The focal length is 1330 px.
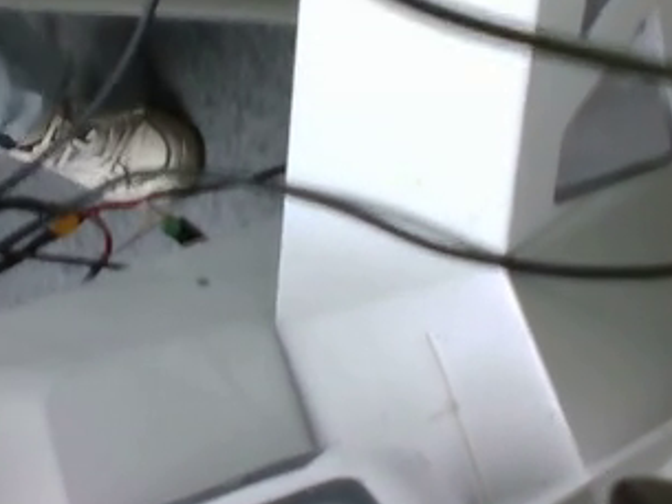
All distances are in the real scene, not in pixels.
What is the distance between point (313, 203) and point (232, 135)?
1396mm

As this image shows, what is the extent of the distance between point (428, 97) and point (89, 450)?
0.709 feet

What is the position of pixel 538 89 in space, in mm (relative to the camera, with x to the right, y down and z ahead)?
(72, -58, 484)

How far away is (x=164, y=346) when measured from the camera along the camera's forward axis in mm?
620

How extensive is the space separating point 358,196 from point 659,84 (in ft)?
0.424

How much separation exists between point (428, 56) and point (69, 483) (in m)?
0.239

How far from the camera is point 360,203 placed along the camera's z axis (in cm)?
56.0

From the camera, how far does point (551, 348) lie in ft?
1.743

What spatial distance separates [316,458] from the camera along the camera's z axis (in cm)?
51.0

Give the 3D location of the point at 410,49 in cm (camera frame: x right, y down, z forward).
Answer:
(2.8, -7.6, 50.5)

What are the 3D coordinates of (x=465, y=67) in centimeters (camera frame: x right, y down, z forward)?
(4.7, -6.7, 48.9)

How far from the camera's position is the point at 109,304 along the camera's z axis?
0.665 m

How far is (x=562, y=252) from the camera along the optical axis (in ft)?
1.778

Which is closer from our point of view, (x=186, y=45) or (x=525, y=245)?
(x=525, y=245)

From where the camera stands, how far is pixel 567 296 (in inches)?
21.37

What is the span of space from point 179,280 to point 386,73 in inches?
8.30

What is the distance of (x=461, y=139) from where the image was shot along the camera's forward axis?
508 mm

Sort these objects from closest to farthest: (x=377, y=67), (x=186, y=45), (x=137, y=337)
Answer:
(x=377, y=67), (x=137, y=337), (x=186, y=45)

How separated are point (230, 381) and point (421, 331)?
103 millimetres

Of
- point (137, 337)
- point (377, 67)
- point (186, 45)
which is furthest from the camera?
point (186, 45)

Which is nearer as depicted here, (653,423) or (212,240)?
(653,423)

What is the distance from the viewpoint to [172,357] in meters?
0.616
